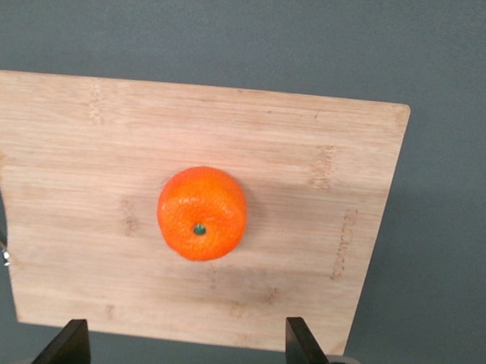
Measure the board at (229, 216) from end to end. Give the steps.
True size ≈ 32.3 cm
Edge pixels: (3, 196), (377, 230)
Apparent size = √((377 − 3)² + (230 − 196)²) = 376 px
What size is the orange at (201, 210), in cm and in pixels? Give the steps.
True size ≈ 6.9 cm
Edge pixels: (201, 166), (201, 259)
Apparent size = 259 − 166 = 93 px
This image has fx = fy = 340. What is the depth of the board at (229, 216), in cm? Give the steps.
Distance from the camera = focal length × true size / apparent size = 340 × 32.3 / 376 = 29.2 cm
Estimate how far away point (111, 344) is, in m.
0.357
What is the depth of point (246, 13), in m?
0.245
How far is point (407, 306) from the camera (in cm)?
32.1
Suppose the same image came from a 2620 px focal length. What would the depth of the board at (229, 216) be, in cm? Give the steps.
Distance from the camera = focal length × true size / apparent size = 2620 × 32.3 / 376 = 225.1 cm
